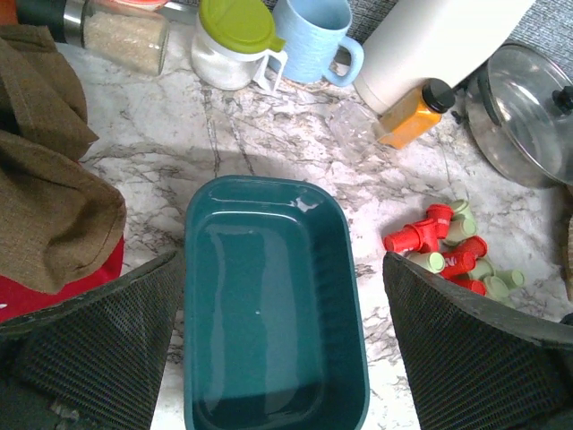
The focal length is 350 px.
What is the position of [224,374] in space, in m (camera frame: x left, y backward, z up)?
(0.059, -0.331, -0.149)

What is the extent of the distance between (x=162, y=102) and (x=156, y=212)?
132 millimetres

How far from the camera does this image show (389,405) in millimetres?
390

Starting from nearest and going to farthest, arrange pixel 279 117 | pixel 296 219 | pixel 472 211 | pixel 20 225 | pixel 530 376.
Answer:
pixel 530 376
pixel 20 225
pixel 296 219
pixel 279 117
pixel 472 211

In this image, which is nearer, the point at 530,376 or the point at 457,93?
the point at 530,376

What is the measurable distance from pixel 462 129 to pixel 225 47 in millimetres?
438

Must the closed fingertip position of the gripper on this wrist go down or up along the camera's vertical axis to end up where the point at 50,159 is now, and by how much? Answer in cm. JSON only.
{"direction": "up", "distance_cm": 5.9}

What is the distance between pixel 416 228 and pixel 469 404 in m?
0.388

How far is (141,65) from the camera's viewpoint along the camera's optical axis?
0.368m

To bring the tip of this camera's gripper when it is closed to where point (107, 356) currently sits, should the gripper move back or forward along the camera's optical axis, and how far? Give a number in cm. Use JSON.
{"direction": "back", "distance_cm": 6.0}

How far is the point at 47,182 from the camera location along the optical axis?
0.887 ft

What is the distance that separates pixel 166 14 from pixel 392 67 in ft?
0.973

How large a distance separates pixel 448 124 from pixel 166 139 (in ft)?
1.513

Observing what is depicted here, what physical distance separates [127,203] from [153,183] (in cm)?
3.4

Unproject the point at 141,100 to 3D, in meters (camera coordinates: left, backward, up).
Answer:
(0.161, -0.387, 0.128)

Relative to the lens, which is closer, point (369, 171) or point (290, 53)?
point (290, 53)

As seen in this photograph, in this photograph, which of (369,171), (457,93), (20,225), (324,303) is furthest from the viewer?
(457,93)

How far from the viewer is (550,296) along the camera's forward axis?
55.8 centimetres

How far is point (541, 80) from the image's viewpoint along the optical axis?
2.106ft

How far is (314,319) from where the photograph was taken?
380 millimetres

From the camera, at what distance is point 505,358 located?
0.064m

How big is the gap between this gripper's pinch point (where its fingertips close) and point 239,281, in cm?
22.5

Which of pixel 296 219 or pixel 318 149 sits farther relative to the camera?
pixel 318 149

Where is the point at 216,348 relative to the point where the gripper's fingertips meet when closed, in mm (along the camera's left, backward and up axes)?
(61, -186, -108)

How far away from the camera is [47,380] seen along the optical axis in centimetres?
6.8

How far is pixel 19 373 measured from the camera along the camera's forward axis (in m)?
0.061

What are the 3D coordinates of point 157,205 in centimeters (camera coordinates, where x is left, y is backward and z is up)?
(13.2, -35.9, 1.1)
